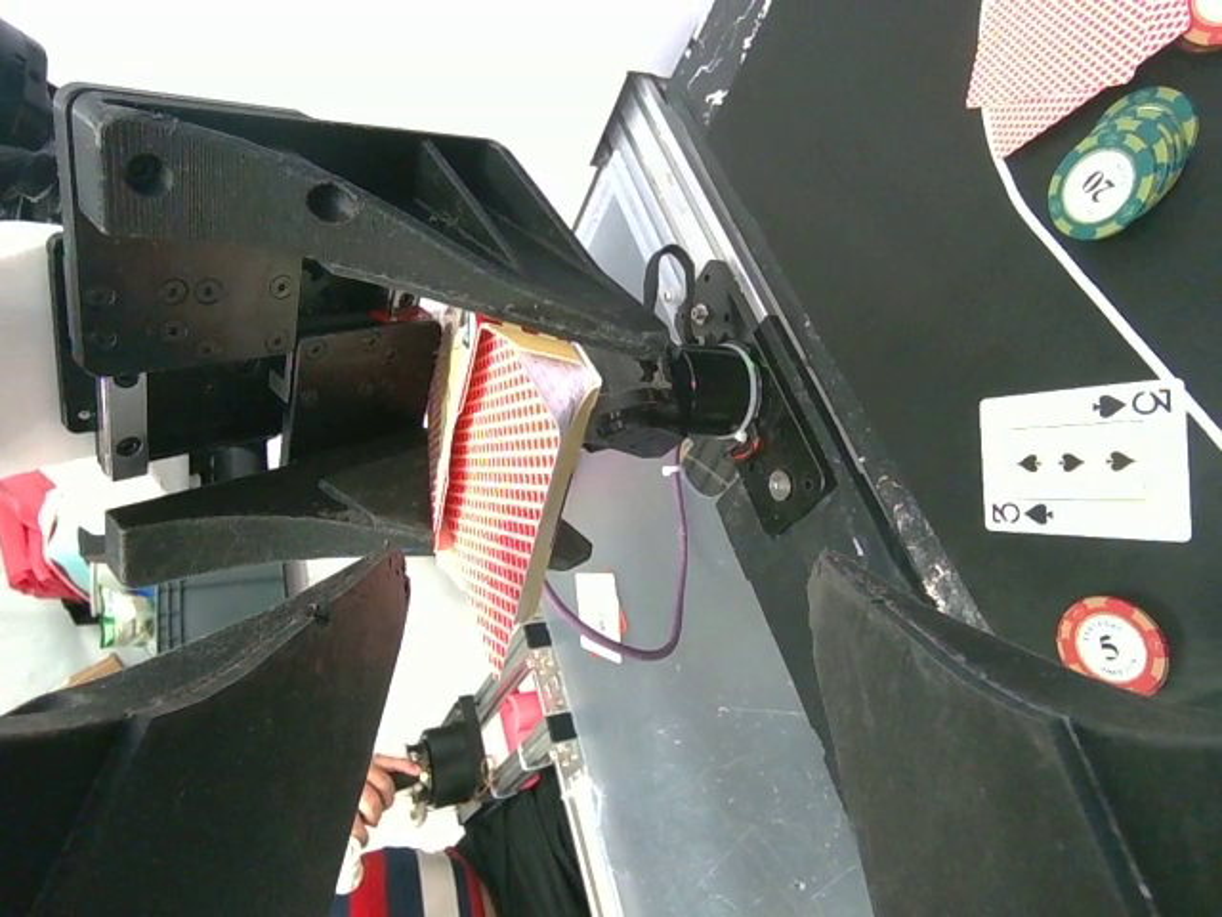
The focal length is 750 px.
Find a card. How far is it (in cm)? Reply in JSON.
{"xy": [1089, 463], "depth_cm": 31.6}
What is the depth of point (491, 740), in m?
1.022
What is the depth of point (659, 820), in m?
0.660
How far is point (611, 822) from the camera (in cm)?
74.3
